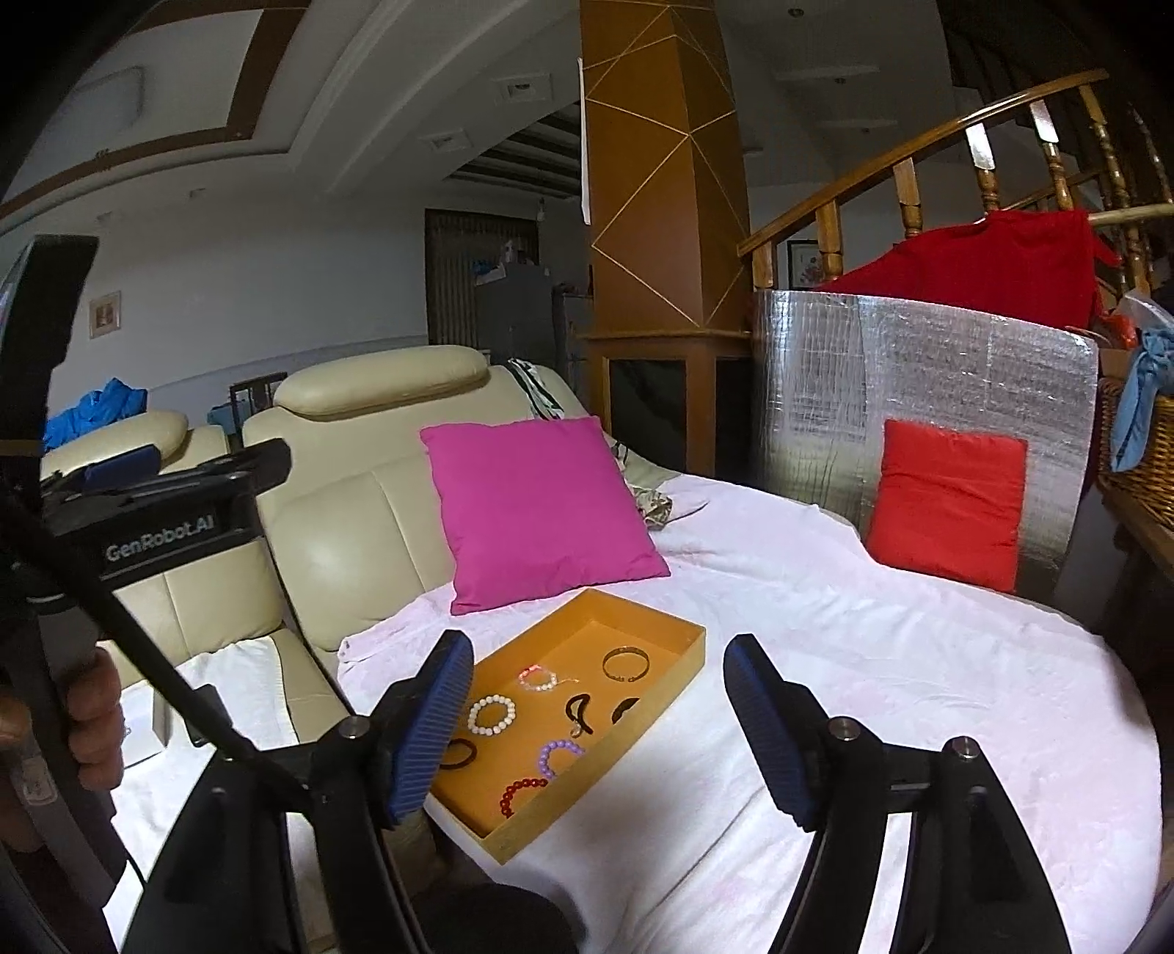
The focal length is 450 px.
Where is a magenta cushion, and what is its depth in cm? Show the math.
Location: (540, 514)
Opposite edges: (442, 521), (626, 487)
Size in pixels = √((626 − 442)² + (521 − 487)²) = 187 px
Actual size ≈ 35.5 cm
Depth = focal length × actual size ÷ size in pixels = 450 × 35.5 ÷ 187 = 85.4 cm
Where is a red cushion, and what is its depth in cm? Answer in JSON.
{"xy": [947, 511], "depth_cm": 79.2}
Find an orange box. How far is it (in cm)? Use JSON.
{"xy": [572, 641], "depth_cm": 63.6}
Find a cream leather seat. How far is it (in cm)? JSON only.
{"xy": [218, 601], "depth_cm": 61.4}
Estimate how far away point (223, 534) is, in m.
0.102
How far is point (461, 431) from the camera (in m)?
0.830
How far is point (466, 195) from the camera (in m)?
3.941
